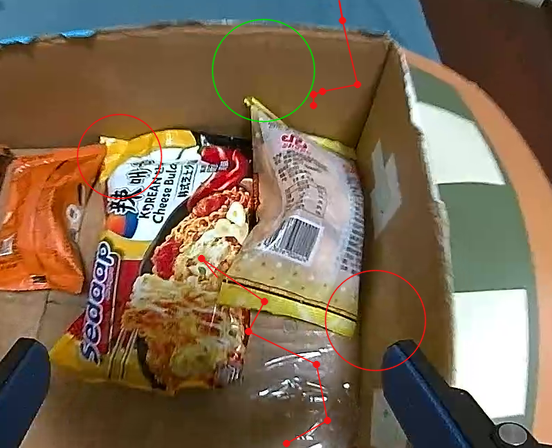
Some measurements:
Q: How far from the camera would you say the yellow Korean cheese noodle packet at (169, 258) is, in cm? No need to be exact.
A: 22 cm
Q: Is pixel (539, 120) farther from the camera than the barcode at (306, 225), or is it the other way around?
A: Pixel (539, 120)
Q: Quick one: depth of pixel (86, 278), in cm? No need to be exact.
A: 24 cm
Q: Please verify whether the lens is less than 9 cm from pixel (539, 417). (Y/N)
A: N
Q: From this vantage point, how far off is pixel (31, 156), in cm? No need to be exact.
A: 28 cm
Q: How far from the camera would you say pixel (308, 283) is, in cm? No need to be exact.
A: 22 cm
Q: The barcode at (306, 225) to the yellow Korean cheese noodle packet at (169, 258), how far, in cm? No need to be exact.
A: 7 cm
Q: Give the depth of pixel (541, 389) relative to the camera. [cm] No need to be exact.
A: 21 cm
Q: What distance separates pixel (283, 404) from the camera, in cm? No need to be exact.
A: 23 cm
